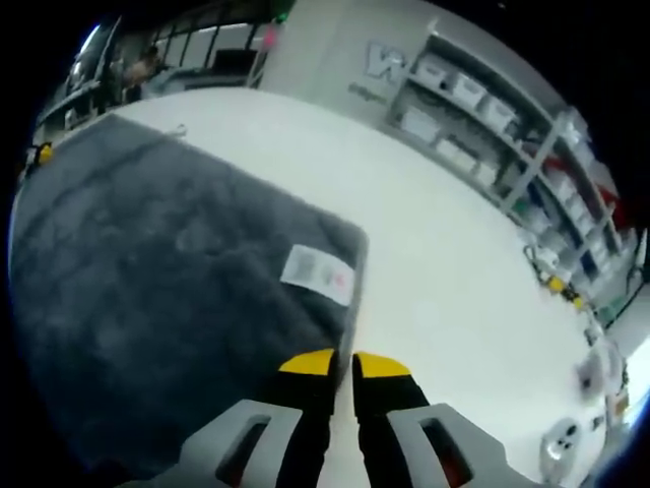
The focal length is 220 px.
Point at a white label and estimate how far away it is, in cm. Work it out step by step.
Pixel: (315, 269)
Endpoints: (286, 260), (353, 286)
Span in pixels = √((353 - 286)² + (286 - 260)²) = 72 px
Real span ≈ 5.1 cm
Depth = focal length · real span / span in pixels = 220 · 5.1 / 72 = 15.6 cm
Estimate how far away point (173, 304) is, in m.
0.097
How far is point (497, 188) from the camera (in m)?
1.999
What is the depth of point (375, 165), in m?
0.411
